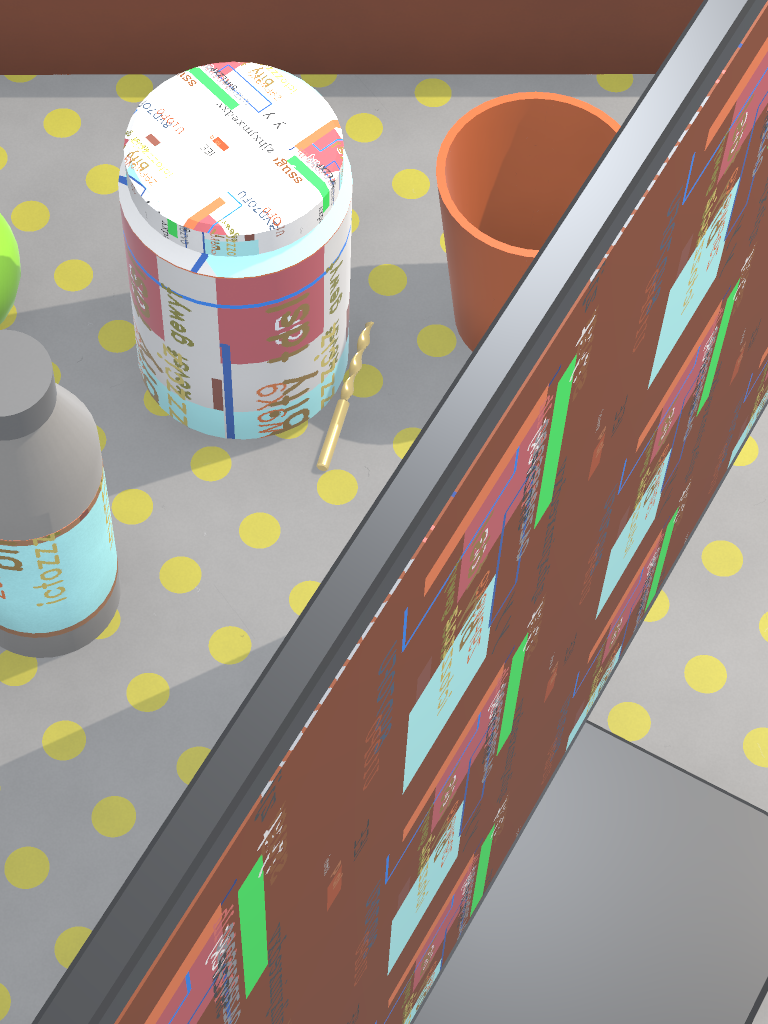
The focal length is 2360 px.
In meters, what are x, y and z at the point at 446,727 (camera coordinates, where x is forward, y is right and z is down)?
(0.471, 0.012, 0.043)

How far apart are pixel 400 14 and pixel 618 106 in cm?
9.3

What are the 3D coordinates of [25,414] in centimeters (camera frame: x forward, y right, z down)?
(67.6, -10.3, -2.8)

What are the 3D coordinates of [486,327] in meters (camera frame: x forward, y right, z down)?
(0.824, 0.036, -0.064)

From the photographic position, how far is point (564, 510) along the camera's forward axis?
0.482m

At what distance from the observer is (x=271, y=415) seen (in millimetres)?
811

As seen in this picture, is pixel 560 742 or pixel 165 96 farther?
pixel 165 96

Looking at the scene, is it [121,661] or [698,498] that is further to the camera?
[121,661]

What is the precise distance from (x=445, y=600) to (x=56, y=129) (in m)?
0.528

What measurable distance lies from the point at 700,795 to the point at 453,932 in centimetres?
15.2

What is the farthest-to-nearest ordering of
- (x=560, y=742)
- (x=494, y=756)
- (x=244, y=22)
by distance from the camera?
(x=244, y=22)
(x=560, y=742)
(x=494, y=756)

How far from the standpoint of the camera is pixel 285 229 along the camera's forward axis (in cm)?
72.9

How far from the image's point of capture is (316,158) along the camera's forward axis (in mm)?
737

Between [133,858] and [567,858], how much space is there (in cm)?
13.7

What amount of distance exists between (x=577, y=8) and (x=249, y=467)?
0.715 feet

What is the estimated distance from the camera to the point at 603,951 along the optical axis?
2.390 ft

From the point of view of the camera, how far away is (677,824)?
2.461ft

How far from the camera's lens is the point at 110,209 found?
34.52 inches

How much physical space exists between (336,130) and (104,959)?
0.453m

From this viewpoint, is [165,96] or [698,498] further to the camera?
[165,96]

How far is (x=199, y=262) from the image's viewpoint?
0.738 metres

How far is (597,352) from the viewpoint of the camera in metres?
0.435

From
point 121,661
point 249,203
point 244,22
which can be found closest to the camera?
point 249,203
